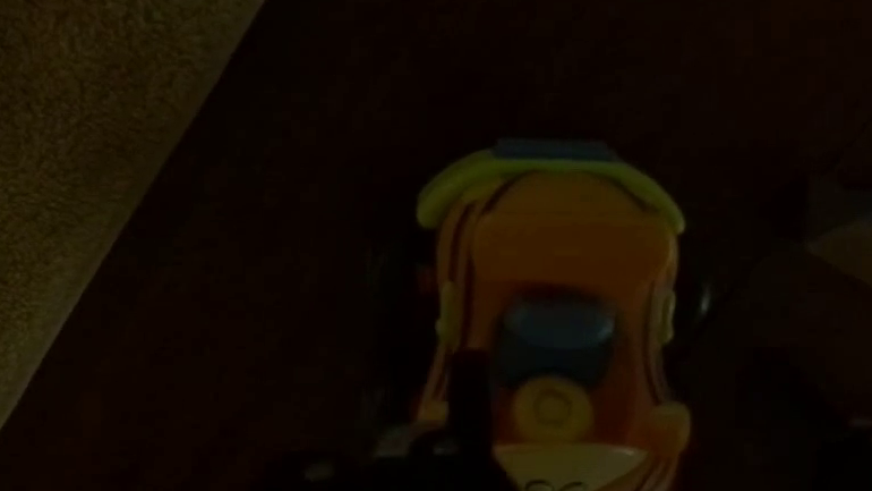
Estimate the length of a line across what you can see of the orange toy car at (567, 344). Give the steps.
True span ≈ 5.9 cm
Endpoints: (436, 343), (663, 346)
Span in the image = sqrt((663 - 436)^2 + (346 - 343)^2) = 227 px
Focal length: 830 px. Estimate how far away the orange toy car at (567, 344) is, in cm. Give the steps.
Depth = focal length * true span / span in the image = 830 * 5.9 / 227 = 21.6 cm
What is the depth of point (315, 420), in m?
0.273
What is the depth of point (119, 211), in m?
0.244
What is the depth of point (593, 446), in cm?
21.1
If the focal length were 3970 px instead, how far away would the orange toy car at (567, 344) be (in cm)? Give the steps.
Depth = focal length * true span / span in the image = 3970 * 5.9 / 227 = 103.2 cm
